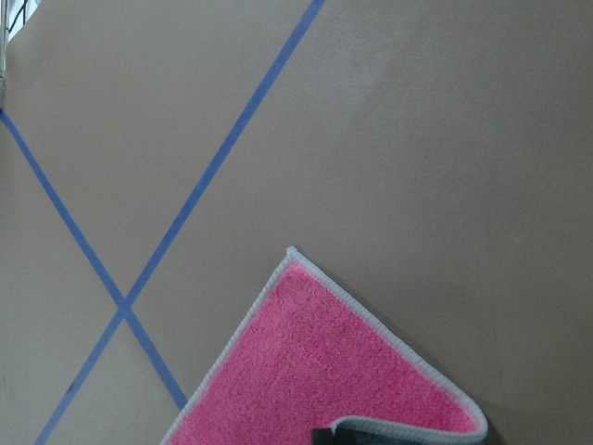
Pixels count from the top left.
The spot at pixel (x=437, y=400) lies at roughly 21.2cm from the camera.
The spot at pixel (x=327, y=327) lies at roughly 25.0cm from the camera.
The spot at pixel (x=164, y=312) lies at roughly 32.5cm from the camera.
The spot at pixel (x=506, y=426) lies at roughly 19.7cm from the camera.
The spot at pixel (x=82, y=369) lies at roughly 36.8cm from the camera.
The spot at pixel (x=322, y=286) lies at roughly 25.7cm from the camera.
